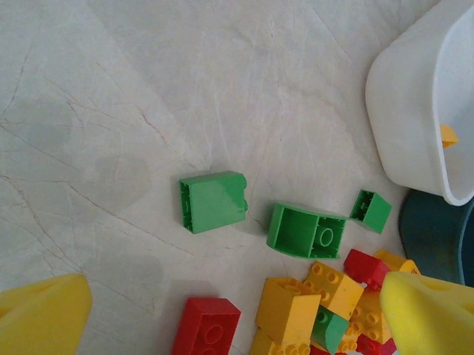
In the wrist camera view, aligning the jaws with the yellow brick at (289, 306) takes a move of 0.040 m to the right and 0.103 m down.
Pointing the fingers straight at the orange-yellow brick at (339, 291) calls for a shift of 0.087 m to the right and 0.116 m down.
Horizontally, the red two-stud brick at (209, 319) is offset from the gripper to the left.
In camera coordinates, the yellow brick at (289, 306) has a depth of 0.209 m.
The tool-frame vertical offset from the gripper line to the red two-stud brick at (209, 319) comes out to 0.093 m down.
